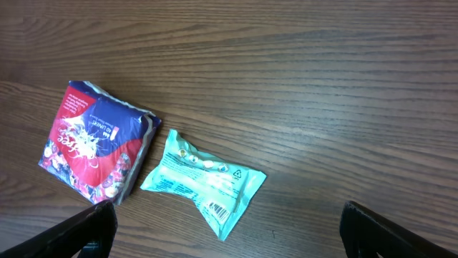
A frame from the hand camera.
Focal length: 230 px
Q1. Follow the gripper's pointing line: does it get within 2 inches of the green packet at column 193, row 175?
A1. no

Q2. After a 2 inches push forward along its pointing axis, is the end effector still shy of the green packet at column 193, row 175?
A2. yes

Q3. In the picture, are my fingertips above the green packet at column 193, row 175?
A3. no

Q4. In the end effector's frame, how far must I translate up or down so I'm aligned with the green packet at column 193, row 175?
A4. down 3.4 inches

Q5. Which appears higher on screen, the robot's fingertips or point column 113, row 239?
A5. the robot's fingertips

